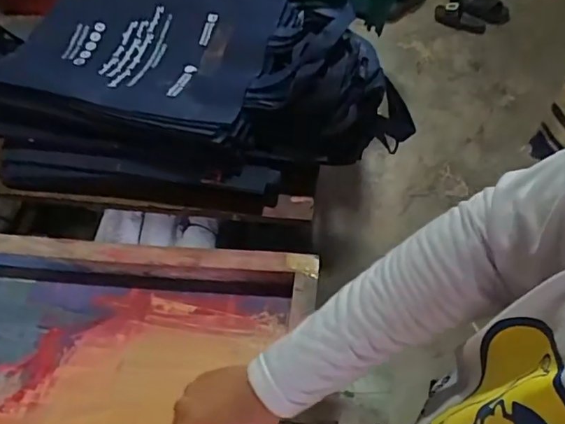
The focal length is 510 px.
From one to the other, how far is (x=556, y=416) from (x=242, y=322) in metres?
0.46

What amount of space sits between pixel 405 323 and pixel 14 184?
2.080 ft

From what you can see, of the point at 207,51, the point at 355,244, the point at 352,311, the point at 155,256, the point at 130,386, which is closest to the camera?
the point at 352,311

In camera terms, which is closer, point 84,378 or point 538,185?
point 538,185

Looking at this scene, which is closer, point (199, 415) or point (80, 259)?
point (199, 415)

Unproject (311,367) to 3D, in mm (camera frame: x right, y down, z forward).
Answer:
(26, 137, 441)

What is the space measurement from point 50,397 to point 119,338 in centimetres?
9.7

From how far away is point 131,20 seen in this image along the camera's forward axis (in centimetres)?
89.7

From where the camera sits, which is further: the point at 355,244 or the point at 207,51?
the point at 355,244

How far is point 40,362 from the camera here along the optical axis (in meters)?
0.65

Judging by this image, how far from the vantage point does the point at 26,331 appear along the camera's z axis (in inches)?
26.12

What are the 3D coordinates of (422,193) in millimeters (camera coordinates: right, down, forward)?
(544, -70, 1963)

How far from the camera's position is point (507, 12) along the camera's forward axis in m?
2.55

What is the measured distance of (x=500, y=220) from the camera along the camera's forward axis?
1.261ft

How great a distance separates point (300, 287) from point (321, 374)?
200 millimetres

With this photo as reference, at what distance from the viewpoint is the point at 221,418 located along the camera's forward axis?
451mm

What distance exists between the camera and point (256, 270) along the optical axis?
2.162 feet

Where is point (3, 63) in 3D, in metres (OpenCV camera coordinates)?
(-0.420, -0.222, 0.854)

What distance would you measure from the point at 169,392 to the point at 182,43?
1.786 ft

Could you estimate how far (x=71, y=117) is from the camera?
0.79 m

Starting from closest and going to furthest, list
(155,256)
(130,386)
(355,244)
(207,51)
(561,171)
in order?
(561,171), (130,386), (155,256), (207,51), (355,244)

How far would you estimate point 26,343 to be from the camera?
0.66m

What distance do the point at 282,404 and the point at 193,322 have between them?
237mm
